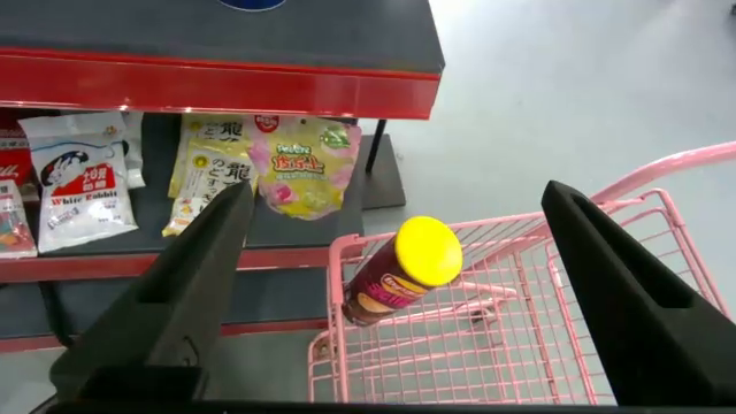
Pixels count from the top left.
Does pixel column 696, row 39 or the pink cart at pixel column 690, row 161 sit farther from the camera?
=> pixel column 696, row 39
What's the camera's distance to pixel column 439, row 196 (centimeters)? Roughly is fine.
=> 138 cm
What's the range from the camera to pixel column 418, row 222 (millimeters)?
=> 339 mm
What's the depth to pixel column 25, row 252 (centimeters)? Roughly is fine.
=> 58 cm
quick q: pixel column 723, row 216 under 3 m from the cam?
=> yes
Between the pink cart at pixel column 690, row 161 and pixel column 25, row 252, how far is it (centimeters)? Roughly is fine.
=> 92 cm
